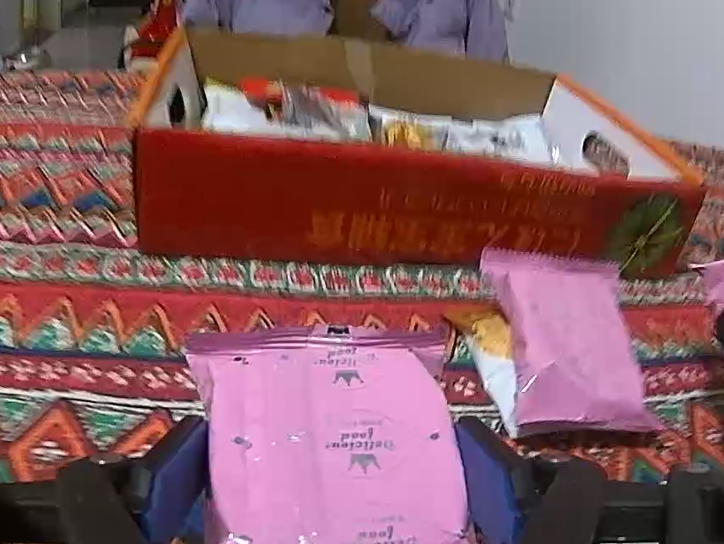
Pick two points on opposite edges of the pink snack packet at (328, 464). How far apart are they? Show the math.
True span ≈ 5.3 cm
Edge pixels: (209, 471), (461, 457)
Span in the image = √((461 - 209)² + (471 - 457)²) = 252 px
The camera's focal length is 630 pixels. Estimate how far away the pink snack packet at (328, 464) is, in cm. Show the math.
Distance = focal length × true span / span in the image = 630 × 5.3 / 252 = 13.2 cm
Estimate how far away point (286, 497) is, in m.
0.12
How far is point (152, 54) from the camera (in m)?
1.39
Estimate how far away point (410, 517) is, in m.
0.12
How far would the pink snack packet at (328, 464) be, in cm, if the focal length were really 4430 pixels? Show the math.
Distance = focal length × true span / span in the image = 4430 × 5.3 / 252 = 93.2 cm
